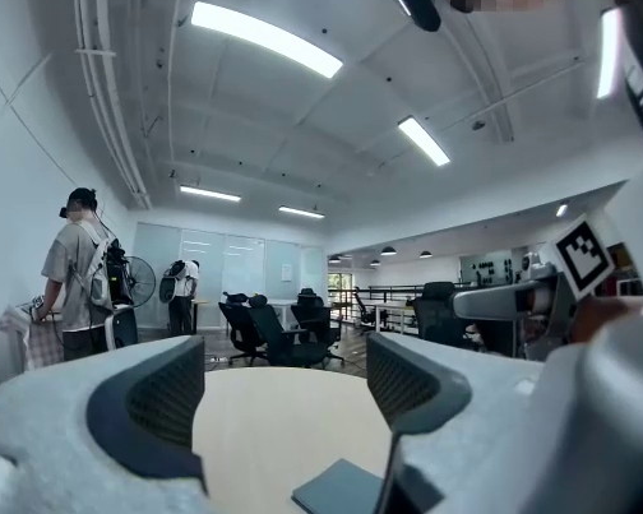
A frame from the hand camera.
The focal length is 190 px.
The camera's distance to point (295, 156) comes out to 3.60 m.
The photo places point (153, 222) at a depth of 3.31 m.
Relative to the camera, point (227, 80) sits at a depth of 1.76 m.
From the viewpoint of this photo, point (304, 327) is 2.35 m away.
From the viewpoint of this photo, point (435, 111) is 2.40 m away.
